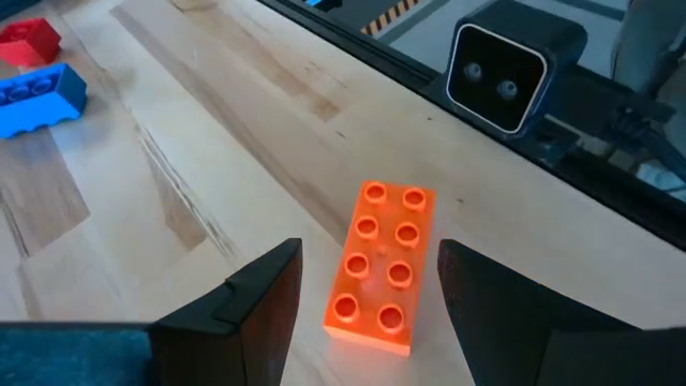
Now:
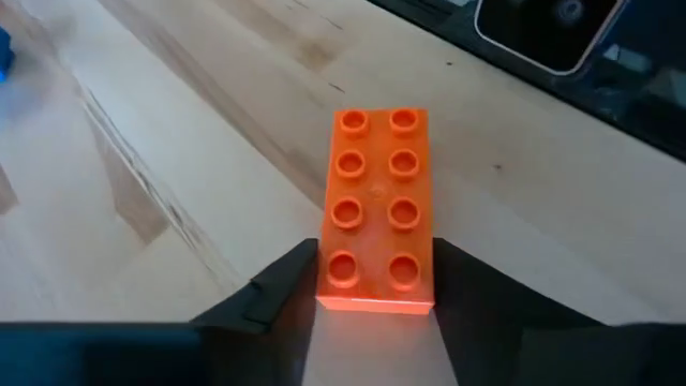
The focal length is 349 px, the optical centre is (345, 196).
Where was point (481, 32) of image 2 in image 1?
[452, 98]
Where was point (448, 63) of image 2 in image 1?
[428, 118]
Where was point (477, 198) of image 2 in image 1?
[444, 224]
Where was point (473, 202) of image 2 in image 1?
[440, 226]
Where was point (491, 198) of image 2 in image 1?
[454, 224]
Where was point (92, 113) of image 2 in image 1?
[148, 147]
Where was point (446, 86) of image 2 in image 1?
[426, 137]
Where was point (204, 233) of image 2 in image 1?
[234, 243]
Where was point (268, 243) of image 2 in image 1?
hidden
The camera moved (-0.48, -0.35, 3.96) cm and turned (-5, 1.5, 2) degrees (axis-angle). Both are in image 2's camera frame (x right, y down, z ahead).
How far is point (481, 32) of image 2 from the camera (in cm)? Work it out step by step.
Match in image 1: (452, 98)
Lens distortion: small
With the camera's turn undone = (452, 98) rotated by (5, -1.5, -2) degrees = (441, 61)
Shift in x = 441 − 481 = -40 px
Pixels from centre = 441 − 345 = 96 px
Depth = (focal length × move right − pixels from centre × move ahead) ÷ shift = (349 × (-0.48) − 96 × 3.96) ÷ (-40) = (-167.52 − 380.16) ÷ (-40) = -547.68 ÷ (-40) = 13.7 cm
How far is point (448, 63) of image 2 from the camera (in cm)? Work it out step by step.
Match in image 1: (428, 118)
Lens distortion: small
With the camera's turn undone = (428, 118) rotated by (5, -1.5, -2) degrees = (417, 83)
Shift in x = 417 − 448 = -31 px
Pixels from centre = 417 − 345 = 72 px
Depth = (focal length × move right − pixels from centre × move ahead) ÷ shift = (349 × (-0.48) − 72 × 3.96) ÷ (-31) = (-167.52 − 285.12) ÷ (-31) = -452.64 ÷ (-31) = 14.6 cm
